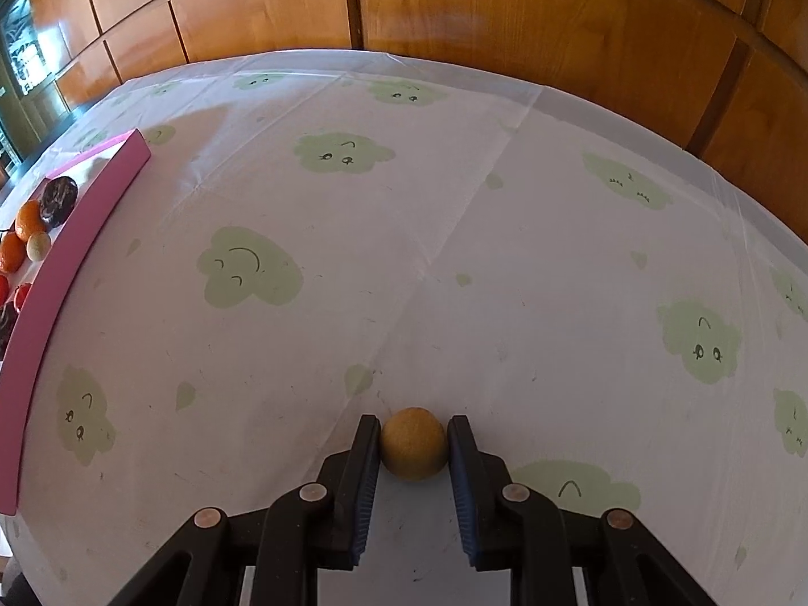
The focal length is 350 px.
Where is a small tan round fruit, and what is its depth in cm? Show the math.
Position in the image: (411, 444)
Opposite edges: (410, 407), (417, 481)
Size in the image = sqrt((417 - 410)^2 + (481 - 407)^2) = 74 px
Real size ≈ 2.5 cm
Distance = focal length * real size / size in the image = 350 * 2.5 / 74 = 11.8 cm
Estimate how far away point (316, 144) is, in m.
0.202
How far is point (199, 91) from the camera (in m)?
0.272
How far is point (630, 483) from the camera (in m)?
0.112
